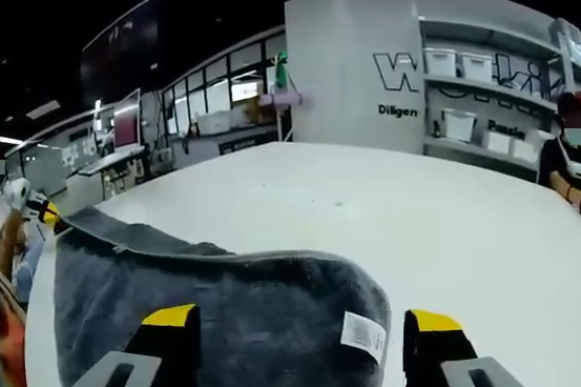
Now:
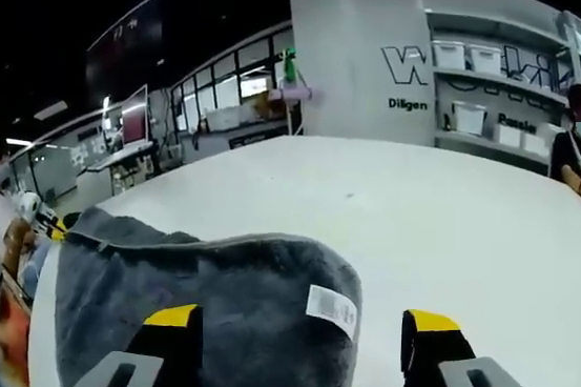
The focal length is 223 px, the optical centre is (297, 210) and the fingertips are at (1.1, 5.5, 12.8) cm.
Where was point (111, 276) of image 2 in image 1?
[112, 283]
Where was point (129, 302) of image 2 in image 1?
[139, 313]
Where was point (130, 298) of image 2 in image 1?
[140, 308]
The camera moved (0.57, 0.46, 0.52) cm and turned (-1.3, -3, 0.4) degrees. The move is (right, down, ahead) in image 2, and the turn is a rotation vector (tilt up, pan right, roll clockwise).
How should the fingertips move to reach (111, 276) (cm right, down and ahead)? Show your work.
In image 1: (112, 283)
Lens distortion: too large to triangulate
Depth by eye ≈ 20.7 cm
Right of the camera ≈ -24.3 cm
Down from the camera ≈ 8.6 cm
From the fingertips = (right, down, depth) - fingertips = (-24.3, 8.6, 20.7) - (1.1, 5.5, 12.8) = (-25.4, 3.1, 7.9) cm
Between the fingers? no
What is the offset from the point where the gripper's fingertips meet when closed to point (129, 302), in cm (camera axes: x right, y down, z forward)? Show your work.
In image 1: (139, 313)
Lens distortion: too large to triangulate
Depth by eye ≈ 17.4 cm
Right of the camera ≈ -18.0 cm
Down from the camera ≈ 9.9 cm
From the fingertips = (right, down, depth) - fingertips = (-18.0, 9.9, 17.4) - (1.1, 5.5, 12.8) = (-19.1, 4.4, 4.6) cm
Between the fingers? no
